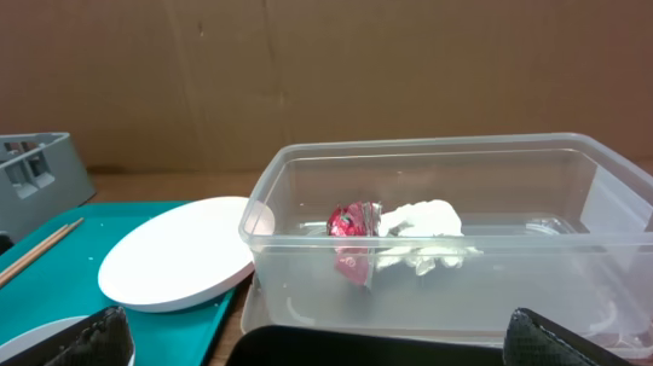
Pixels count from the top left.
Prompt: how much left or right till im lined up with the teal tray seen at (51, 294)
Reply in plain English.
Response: It's 278 mm to the left.

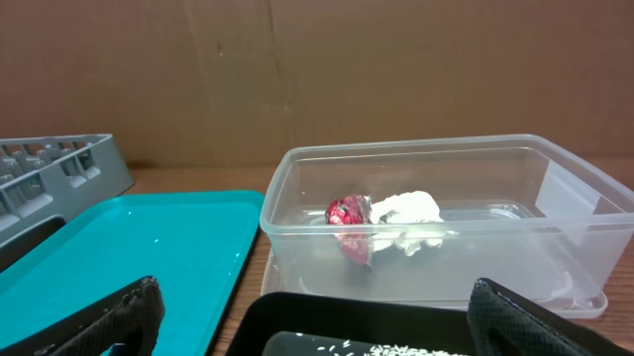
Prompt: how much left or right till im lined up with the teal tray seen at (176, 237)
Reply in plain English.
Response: It's 193 mm to the left.

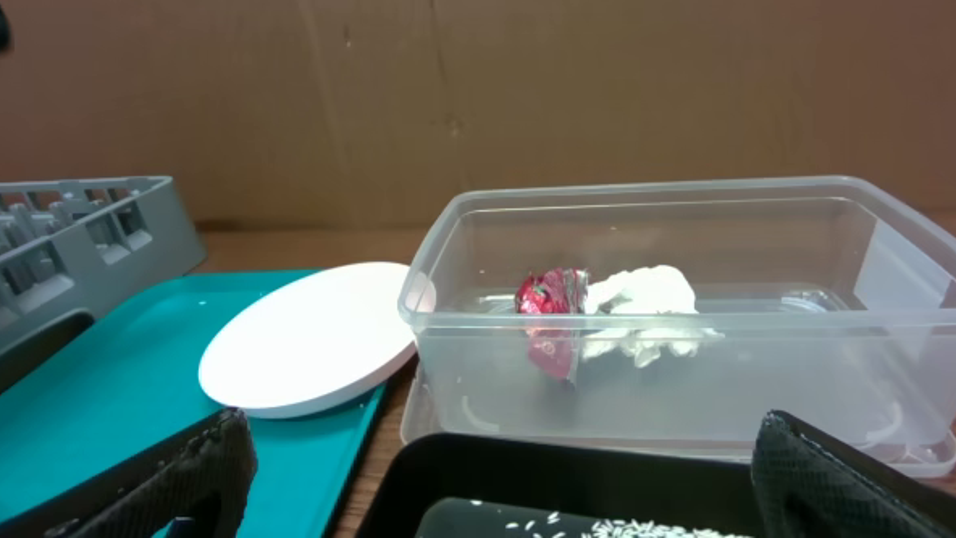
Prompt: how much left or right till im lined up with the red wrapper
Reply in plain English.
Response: It's 40 mm to the right.

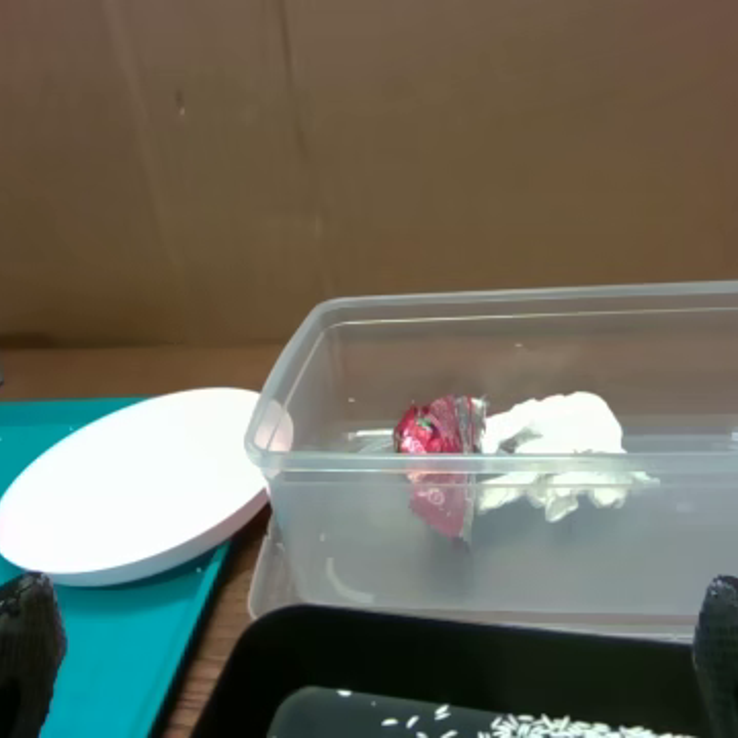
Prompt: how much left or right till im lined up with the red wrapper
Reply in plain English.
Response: It's 39 mm to the right.

